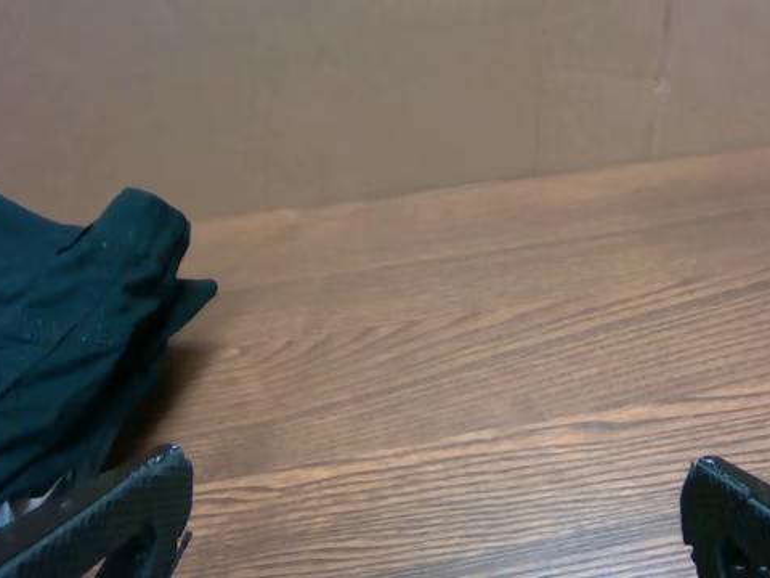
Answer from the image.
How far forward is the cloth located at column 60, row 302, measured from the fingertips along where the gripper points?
Around 15.9 cm

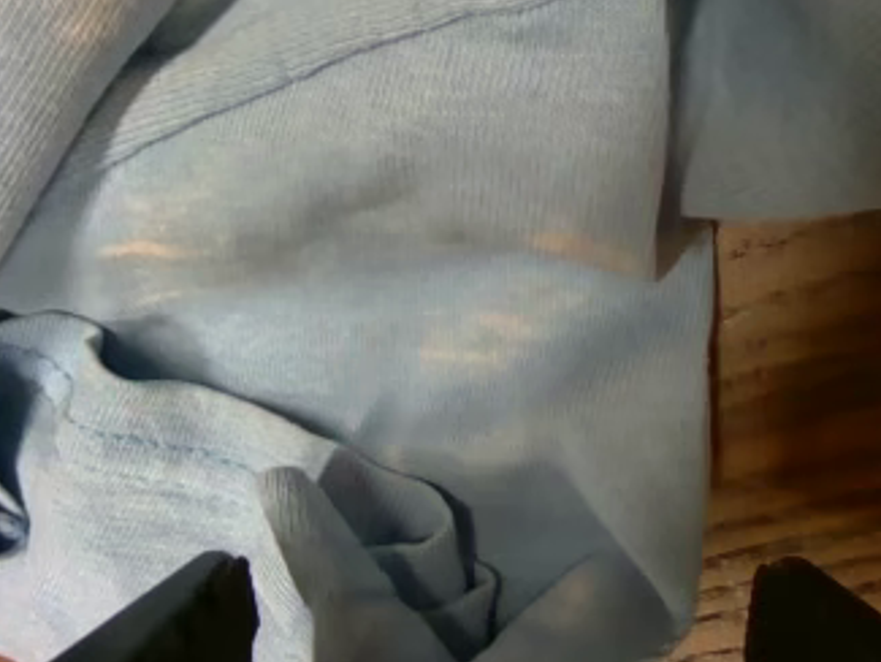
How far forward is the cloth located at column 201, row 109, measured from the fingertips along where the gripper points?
Around 2.1 cm

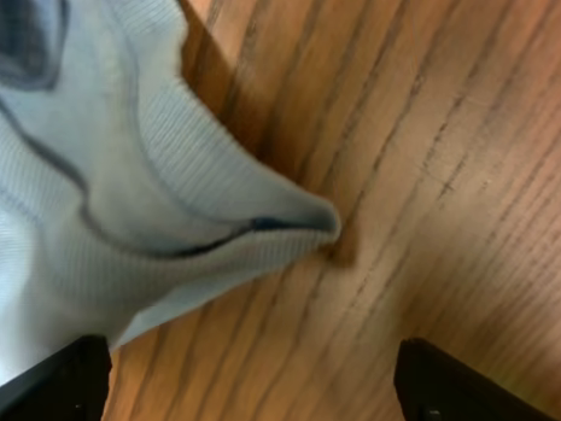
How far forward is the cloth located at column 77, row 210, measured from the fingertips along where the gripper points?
Around 2.7 cm

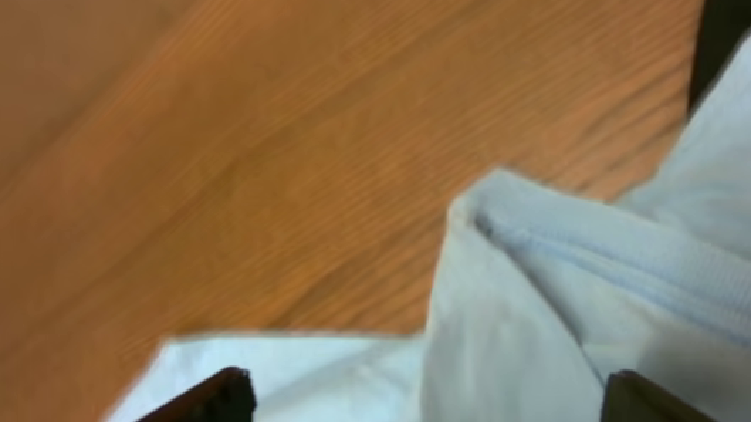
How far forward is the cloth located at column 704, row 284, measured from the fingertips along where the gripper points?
Around 5.8 cm

